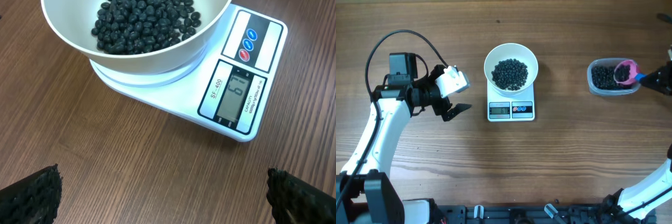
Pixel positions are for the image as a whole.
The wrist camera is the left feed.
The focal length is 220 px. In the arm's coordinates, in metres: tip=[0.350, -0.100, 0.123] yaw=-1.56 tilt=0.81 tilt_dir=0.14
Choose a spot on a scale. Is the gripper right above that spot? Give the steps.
Scale: pixel (204, 81)
Spot straight below the gripper: (184, 181)
Offset right in the picture ≈ 0.023 m
Offset up in the picture ≈ 0.101 m
Picture right, in the arm's axes = (cos(yaw), sin(yaw)) = (cos(-1.56), sin(-1.56)) = (0.011, -1.000)
Picture up, in the arm's axes = (-sin(yaw), cos(yaw)) = (1.000, 0.011)
Move = offset right × picture right + offset up × picture up = 0.023 × (0.011, -1.000) + 0.101 × (1.000, 0.011) = (0.101, -0.022) m
New position = tip + move = (0.350, -0.100) + (0.101, -0.022) = (0.451, -0.122) m
Distance to move = √(0.101² + (-0.022)²) = 0.103 m
Lined up (within 0.02 m)? 0.103 ≥ 0.02, so no
